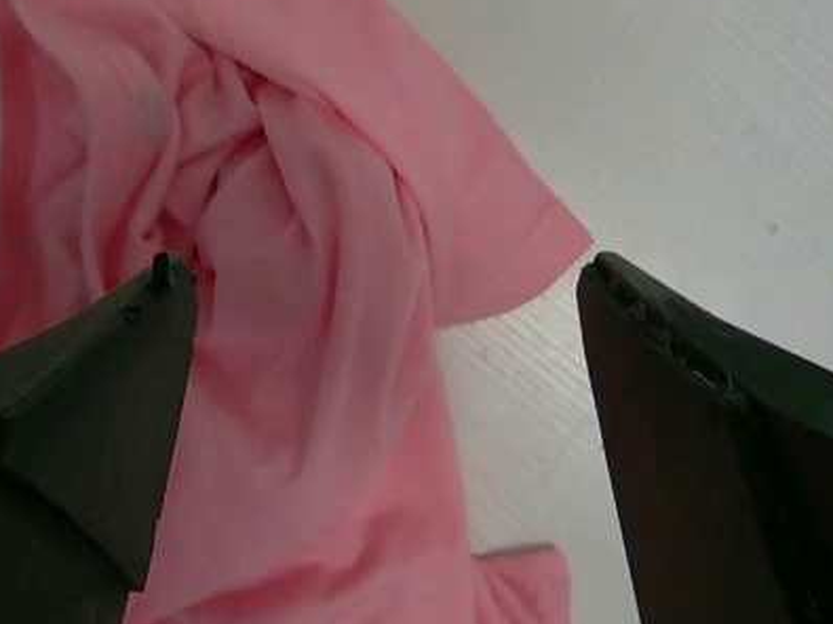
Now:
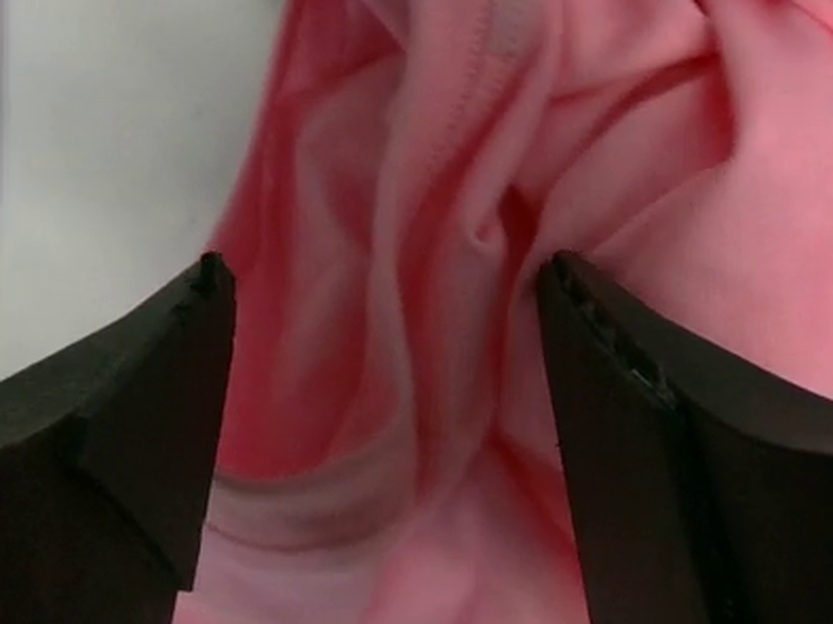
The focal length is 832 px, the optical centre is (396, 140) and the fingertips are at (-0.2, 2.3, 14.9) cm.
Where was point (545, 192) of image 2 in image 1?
[188, 218]
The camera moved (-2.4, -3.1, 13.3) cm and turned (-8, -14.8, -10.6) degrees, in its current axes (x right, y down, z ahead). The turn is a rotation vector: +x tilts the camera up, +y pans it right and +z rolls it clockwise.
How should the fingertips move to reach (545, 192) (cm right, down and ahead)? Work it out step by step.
In image 1: (188, 218)
Lens distortion: small
Corrected for the turn = (188, 218) rotated by (8, 14.8, 10.6) degrees = (407, 82)
Shift in x = 407 − 545 = -138 px
Pixels from centre = 407 − 396 = 11 px
Depth = (focal length × move right − pixels from centre × move ahead) ÷ shift = (832 × (-2.4) − 11 × 13.3) ÷ (-138) = (-1996.8 − 146.3) ÷ (-138) = -2143.1 ÷ (-138) = 15.5 cm
Right of the camera = (x − centre x) × depth ÷ focal length = (545 − 396) × 15.5 ÷ 832 = 2.8 cm
Down from the camera = (y − centre y) × depth ÷ focal length = (192 − 140) × 15.5 ÷ 832 = 1.0 cm
From the fingertips = (right, down, depth) − fingertips = (2.8, 1.0, 15.5) − (-0.2, 2.3, 14.9) = (3.0, -1.3, 0.6) cm
Would the fingertips close on that exact spot? maybe
